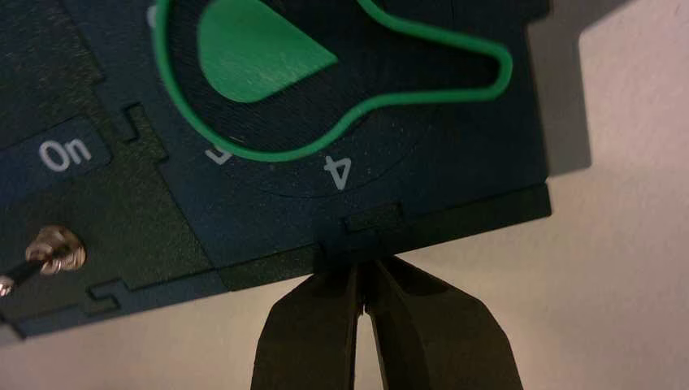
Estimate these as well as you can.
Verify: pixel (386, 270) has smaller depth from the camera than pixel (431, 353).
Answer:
no
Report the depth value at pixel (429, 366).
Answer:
6.9 cm from the camera.
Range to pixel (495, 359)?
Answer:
Its depth is about 7.0 cm.
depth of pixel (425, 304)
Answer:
About 8.3 cm from the camera.
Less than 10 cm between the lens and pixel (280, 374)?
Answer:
yes
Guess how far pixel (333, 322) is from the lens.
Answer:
Its depth is about 7.6 cm.
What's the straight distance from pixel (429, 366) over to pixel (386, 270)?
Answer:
3.8 cm or so.
